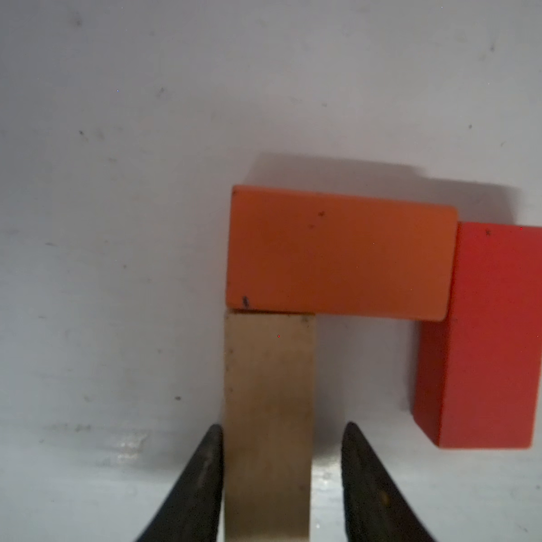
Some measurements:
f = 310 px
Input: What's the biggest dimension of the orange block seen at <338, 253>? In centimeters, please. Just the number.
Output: 5.9
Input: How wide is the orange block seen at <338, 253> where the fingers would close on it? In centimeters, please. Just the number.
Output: 2.9
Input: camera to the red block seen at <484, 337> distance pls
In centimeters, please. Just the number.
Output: 8.3
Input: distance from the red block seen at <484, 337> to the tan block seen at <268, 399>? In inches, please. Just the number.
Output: 2.4
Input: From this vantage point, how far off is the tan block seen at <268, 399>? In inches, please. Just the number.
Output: 3.2
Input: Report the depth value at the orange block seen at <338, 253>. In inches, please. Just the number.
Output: 3.1
